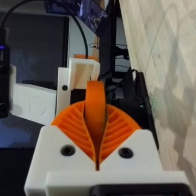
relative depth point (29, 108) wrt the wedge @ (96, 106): 16.3 cm
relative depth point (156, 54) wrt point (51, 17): -179.0 cm
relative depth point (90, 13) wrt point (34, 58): -109.9 cm
